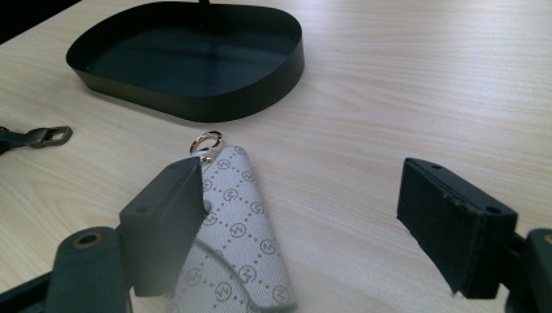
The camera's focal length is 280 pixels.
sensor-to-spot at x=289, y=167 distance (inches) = 8.1
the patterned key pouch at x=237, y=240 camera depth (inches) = 5.7
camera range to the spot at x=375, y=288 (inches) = 5.7
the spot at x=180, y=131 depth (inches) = 9.9
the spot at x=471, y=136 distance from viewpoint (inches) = 7.7
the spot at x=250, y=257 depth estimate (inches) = 5.5
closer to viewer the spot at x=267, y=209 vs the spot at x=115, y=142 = spot at x=267, y=209
